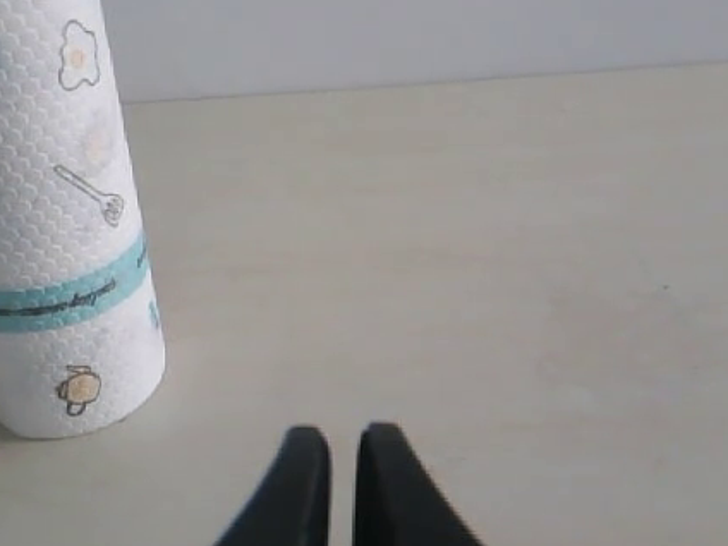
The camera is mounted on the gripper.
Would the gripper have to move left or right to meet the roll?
Left.
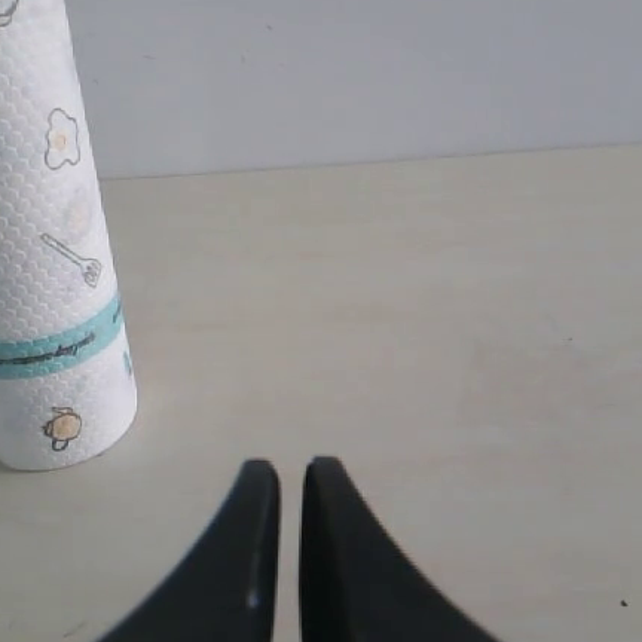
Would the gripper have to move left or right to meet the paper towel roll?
Left.
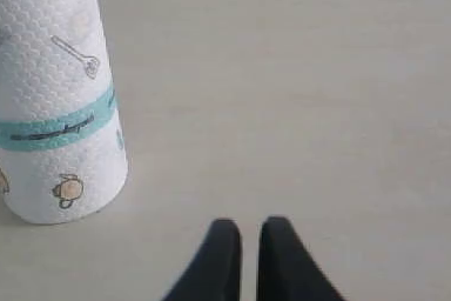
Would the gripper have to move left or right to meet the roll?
Left.
